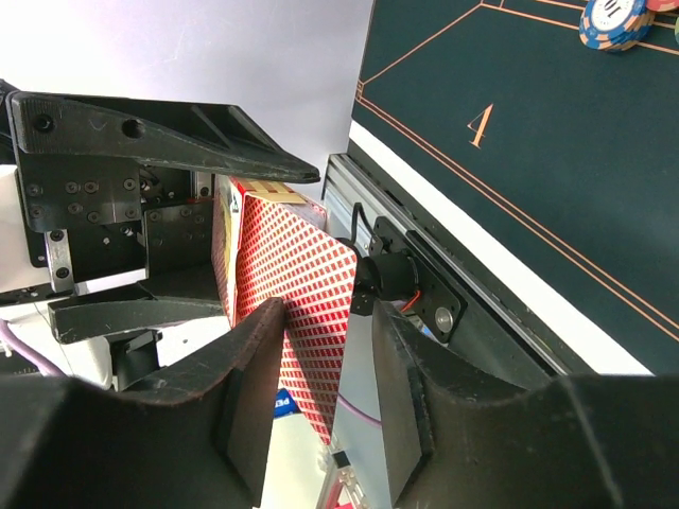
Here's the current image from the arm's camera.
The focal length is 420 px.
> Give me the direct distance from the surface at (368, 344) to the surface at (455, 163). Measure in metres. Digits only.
0.344
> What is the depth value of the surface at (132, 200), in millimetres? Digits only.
205
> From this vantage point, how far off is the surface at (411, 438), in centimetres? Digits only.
7.6
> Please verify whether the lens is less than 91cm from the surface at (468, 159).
yep
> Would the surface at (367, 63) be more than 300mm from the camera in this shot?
yep
